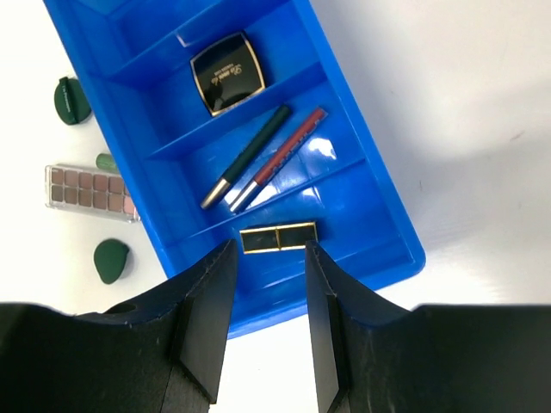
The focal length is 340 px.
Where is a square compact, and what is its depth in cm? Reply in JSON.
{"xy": [227, 74], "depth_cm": 31.4}
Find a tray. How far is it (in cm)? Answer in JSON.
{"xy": [366, 202], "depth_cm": 31.5}
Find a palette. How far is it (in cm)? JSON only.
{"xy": [89, 190], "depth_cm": 39.2}
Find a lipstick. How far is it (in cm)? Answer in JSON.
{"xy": [277, 237], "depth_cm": 31.8}
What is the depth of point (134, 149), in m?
0.30
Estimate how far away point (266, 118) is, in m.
0.33
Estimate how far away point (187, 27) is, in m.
0.28
